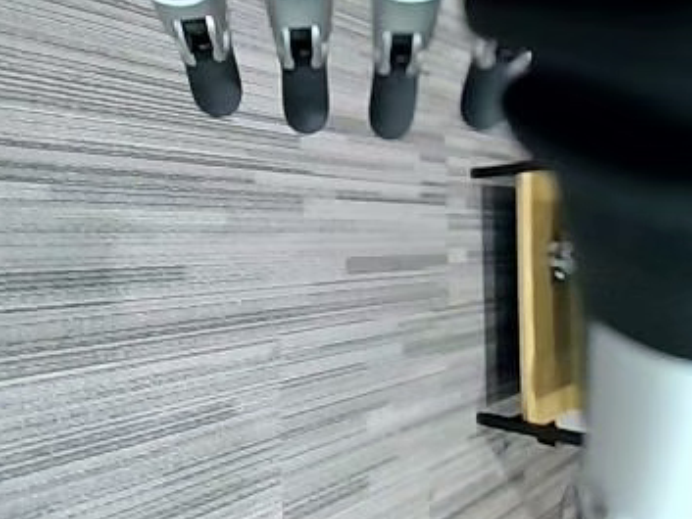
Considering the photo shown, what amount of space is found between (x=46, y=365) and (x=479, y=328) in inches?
31.90

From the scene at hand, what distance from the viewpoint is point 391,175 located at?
3.359 feet

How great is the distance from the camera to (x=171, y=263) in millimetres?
755

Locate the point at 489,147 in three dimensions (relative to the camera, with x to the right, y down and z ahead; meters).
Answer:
(0.300, -0.233, 1.242)

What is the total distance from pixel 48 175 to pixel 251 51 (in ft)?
1.031

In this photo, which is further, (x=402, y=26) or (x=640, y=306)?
(x=402, y=26)

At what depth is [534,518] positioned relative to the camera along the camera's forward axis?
1400mm

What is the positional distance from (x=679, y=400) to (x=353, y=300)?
0.911 m

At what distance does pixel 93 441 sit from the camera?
27.48 inches

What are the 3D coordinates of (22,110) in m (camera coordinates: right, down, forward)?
(-0.318, -0.149, 0.627)

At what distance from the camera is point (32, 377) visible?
65.1 cm

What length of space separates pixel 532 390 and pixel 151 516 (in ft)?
2.414

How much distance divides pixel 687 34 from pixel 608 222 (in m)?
0.023

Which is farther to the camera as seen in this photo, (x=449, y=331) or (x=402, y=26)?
(x=449, y=331)

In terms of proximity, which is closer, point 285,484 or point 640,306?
point 640,306

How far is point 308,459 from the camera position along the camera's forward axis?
914 millimetres

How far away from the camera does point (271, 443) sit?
86.9cm

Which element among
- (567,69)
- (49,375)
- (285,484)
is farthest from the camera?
(285,484)

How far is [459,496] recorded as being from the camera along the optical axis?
1182 millimetres

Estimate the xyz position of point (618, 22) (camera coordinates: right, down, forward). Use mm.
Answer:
(24, -21, 51)

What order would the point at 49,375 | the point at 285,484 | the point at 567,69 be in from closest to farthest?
1. the point at 567,69
2. the point at 49,375
3. the point at 285,484

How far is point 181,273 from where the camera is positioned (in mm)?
765

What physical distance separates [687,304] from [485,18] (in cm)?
3.7
